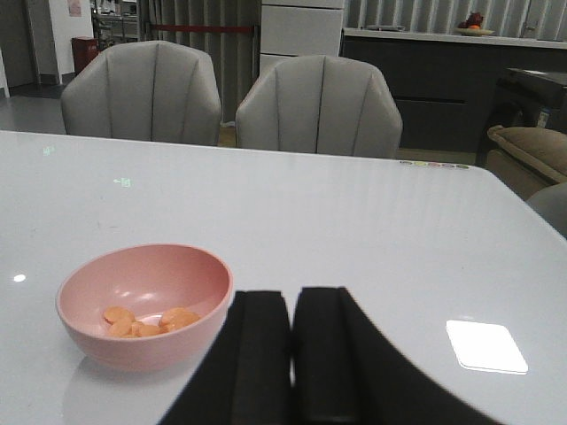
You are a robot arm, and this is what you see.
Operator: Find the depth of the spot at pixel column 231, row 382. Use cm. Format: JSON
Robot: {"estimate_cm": 7.9}
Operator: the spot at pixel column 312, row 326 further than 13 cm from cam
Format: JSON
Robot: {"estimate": false}
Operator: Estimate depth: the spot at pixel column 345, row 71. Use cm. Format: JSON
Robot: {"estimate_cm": 130.0}
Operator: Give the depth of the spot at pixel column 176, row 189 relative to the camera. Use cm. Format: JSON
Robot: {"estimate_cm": 69.4}
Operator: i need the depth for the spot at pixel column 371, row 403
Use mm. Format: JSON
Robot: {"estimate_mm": 72}
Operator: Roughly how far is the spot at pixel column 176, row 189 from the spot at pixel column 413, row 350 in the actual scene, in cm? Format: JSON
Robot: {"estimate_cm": 44.6}
